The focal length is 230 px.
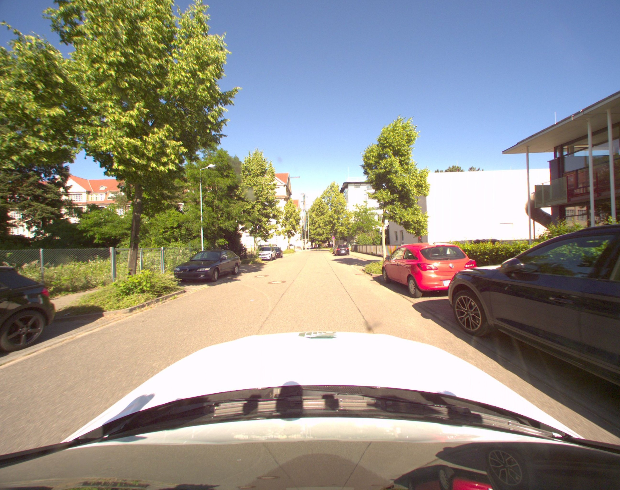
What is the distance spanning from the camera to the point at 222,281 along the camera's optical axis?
10827 mm

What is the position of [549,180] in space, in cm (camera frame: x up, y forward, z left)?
(354, 1314, -1334)

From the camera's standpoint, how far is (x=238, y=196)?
23131 mm

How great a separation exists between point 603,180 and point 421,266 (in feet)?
39.9

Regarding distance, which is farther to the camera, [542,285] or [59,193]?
[59,193]

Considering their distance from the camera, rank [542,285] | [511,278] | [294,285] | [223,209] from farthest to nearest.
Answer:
[223,209], [294,285], [511,278], [542,285]

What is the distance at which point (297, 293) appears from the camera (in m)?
7.22

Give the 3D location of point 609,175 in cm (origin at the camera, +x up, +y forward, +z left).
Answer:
(292, 1002, -1274)

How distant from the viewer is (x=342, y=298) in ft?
21.2

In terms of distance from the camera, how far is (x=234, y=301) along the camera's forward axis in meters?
6.60

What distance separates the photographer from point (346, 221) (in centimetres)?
4344

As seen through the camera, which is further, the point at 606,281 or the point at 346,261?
the point at 346,261

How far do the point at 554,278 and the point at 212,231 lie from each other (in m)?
20.8

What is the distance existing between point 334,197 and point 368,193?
31654 millimetres

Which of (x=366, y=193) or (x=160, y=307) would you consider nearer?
(x=160, y=307)

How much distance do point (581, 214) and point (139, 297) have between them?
20.8m

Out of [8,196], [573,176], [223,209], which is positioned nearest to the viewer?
[573,176]

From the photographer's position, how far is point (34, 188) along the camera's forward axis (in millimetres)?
26702

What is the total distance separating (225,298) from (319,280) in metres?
4.11

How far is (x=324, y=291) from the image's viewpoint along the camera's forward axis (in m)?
7.46

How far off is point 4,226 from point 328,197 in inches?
1567

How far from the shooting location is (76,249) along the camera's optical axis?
53.3 ft

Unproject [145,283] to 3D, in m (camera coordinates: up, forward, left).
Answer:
(-1.14, 6.73, 4.90)
